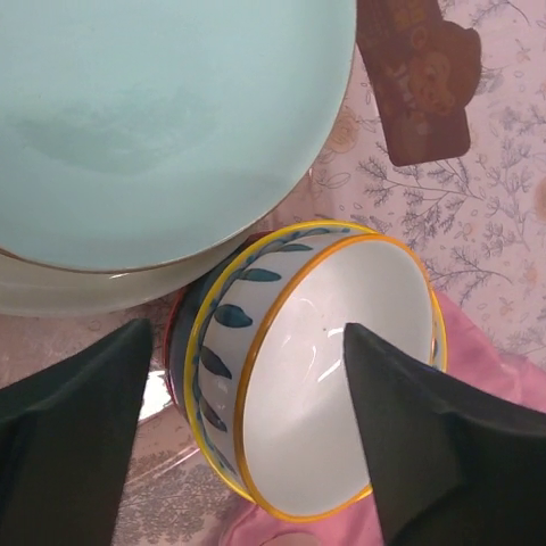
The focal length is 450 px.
For a person standing where the camera is and facing the same way, which hand, right or left, is nearer to the mint-green plate at (x=93, y=135)?
(a) left
(b) right
a
Tapping the mint-green plate at (x=93, y=135) on its left edge sends it which way, toward the centre or away from the centre of the image?
(a) toward the centre
(b) away from the centre
a
